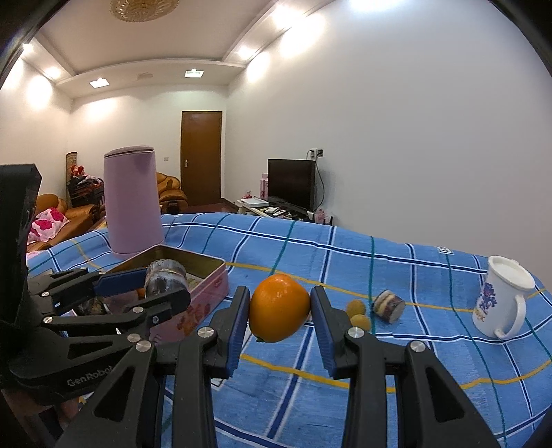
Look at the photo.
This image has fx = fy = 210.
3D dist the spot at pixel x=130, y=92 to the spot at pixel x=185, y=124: 1.53 m
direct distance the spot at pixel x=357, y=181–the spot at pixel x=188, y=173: 3.60 m
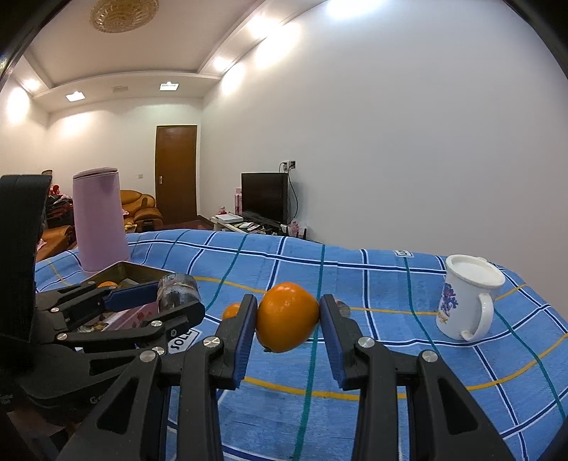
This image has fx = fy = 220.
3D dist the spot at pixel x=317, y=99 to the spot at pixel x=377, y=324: 1.75 m
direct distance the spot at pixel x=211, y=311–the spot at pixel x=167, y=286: 0.15 m
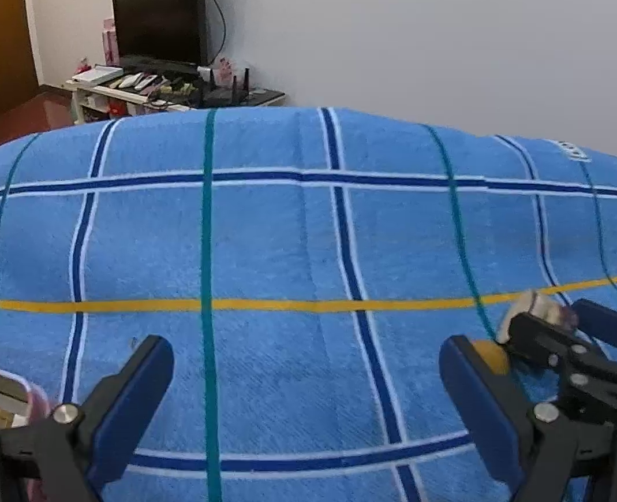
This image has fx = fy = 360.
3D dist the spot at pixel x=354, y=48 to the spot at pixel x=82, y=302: 1.23 m
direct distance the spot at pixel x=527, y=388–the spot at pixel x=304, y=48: 1.36 m
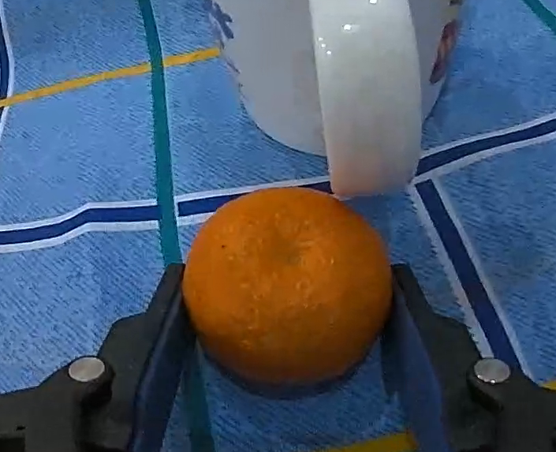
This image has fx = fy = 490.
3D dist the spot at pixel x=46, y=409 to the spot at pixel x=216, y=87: 0.14 m
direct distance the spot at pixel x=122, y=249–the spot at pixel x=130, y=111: 0.06 m
